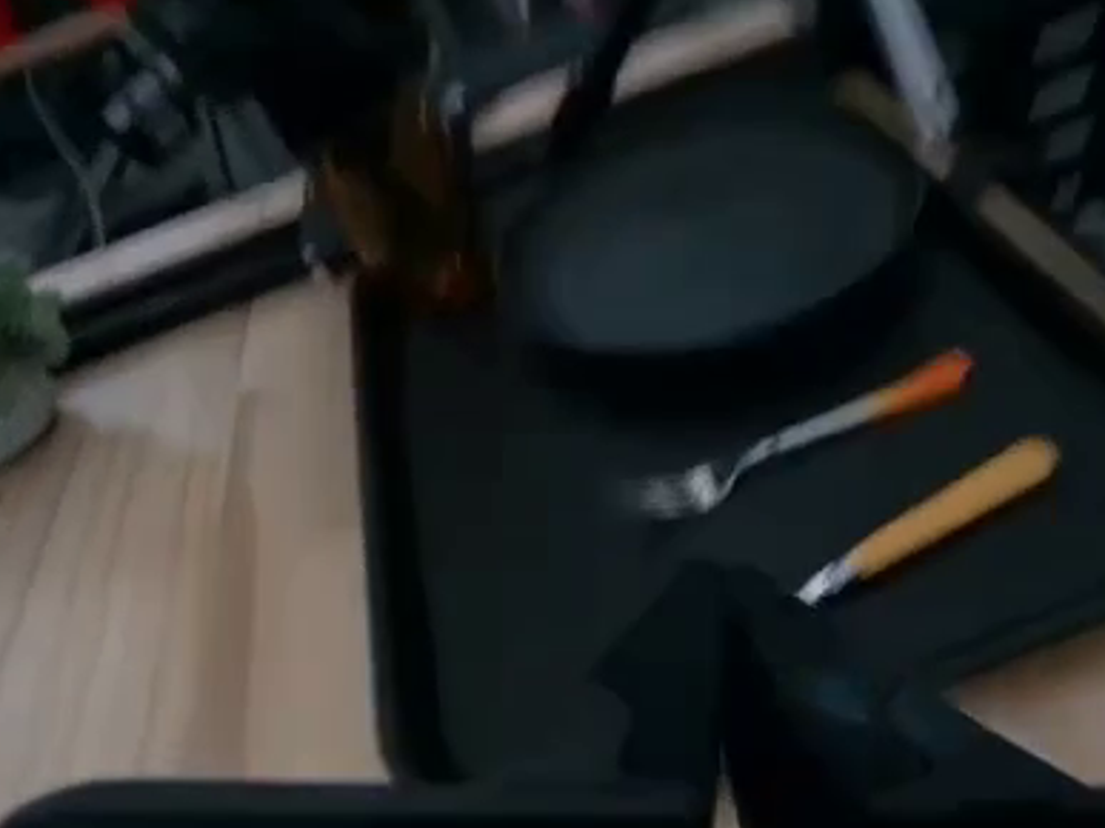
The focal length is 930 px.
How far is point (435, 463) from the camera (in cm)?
50.0
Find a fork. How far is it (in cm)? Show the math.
Pixel: (686, 492)
Edge pixels: (637, 511), (966, 373)
Apparent size = √((966 − 637)² + (511 − 373)²) = 357 px
True size ≈ 16.6 cm
Depth = focal length × true size / apparent size = 930 × 16.6 / 357 = 43.2 cm
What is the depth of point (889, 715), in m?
0.069
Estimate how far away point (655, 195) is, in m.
0.618
